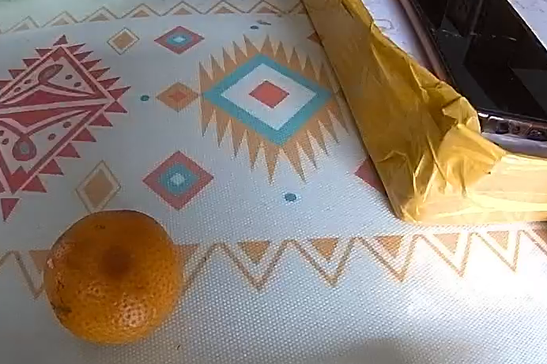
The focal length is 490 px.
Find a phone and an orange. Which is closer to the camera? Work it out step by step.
Phone: at (480, 44), depth ≈ 19.1 cm
Orange: at (111, 272), depth ≈ 10.1 cm
Depths: 10.1 < 19.1
Answer: orange
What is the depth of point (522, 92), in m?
0.17
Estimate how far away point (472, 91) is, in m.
0.17
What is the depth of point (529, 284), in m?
0.13
